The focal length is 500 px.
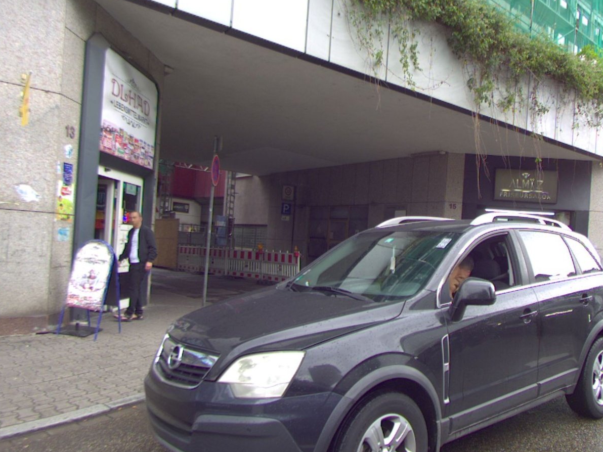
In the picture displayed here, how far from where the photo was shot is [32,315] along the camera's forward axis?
6.65 meters

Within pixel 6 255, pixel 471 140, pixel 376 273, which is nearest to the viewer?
pixel 376 273

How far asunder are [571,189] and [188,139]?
12683mm

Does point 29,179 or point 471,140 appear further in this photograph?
point 471,140

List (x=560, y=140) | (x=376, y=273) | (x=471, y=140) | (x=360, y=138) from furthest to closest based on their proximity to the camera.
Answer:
(x=360, y=138), (x=471, y=140), (x=560, y=140), (x=376, y=273)

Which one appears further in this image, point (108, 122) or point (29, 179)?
point (108, 122)

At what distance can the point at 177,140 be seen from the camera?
1802 cm

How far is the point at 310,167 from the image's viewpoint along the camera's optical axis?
70.1 feet

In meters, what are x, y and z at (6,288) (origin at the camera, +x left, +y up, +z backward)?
(3.64, -0.75, -6.54)

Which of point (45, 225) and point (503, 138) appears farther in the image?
point (503, 138)

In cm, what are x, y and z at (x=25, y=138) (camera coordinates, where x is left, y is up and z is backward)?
(344, 104, -666)

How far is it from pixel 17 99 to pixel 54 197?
48.2 inches

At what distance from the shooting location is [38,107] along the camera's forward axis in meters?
6.74

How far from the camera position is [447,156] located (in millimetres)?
15799

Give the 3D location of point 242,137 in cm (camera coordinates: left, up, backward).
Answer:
(186, 275, -1663)

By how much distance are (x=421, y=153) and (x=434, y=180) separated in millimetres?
1042

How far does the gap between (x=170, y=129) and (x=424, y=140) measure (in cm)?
791

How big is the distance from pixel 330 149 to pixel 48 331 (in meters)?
12.2

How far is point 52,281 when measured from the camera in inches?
270

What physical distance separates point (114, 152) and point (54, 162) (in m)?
1.21

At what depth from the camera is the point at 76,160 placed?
7259 mm

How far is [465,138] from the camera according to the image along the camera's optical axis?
46.4ft

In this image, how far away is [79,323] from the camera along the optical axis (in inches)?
279
